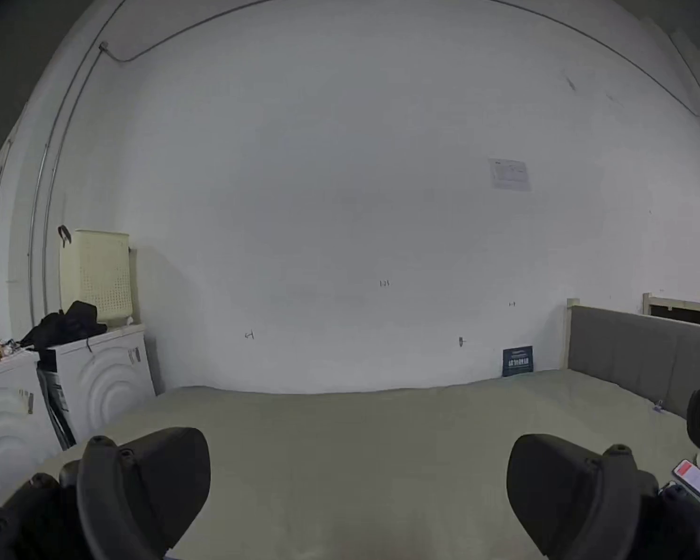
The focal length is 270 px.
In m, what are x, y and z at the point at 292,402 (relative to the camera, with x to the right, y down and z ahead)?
(-0.237, 0.484, 0.979)

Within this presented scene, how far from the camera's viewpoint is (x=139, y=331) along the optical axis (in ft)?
3.497

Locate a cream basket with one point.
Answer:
(95, 272)

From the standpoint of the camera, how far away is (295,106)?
1184 millimetres

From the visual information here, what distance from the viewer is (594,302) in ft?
3.465

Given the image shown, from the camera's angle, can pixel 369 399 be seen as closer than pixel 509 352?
Yes

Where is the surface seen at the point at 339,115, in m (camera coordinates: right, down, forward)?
(-0.060, -0.813, 1.168)

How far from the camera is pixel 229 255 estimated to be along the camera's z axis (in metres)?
1.191

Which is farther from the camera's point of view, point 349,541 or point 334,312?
point 334,312

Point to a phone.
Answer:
[695,480]

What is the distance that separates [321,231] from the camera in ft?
3.812

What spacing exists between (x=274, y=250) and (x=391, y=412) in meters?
0.832

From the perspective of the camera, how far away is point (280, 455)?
61.2cm

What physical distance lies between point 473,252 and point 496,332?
384mm

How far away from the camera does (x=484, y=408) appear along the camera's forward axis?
772mm

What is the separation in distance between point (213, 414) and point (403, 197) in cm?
118.8

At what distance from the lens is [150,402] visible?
2.935ft

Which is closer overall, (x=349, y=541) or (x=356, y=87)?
(x=349, y=541)

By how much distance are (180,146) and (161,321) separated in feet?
3.238
